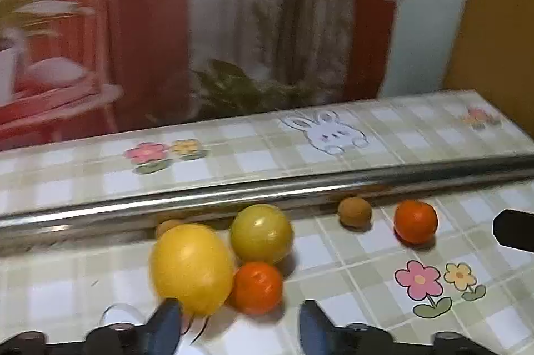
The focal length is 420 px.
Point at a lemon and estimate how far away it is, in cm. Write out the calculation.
Location: (191, 264)
Edges: (153, 246), (231, 287)
Apparent span = sqrt((231 - 153)^2 + (287 - 246)^2) = 88 px
Real span: about 5.8 cm
Distance from the camera = focal length * real span / apparent span = 420 * 5.8 / 88 = 27.7 cm
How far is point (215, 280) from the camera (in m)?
0.262
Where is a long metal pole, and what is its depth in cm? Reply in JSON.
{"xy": [0, 233], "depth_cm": 30.0}
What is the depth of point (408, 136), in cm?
46.7
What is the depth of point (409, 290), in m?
0.300
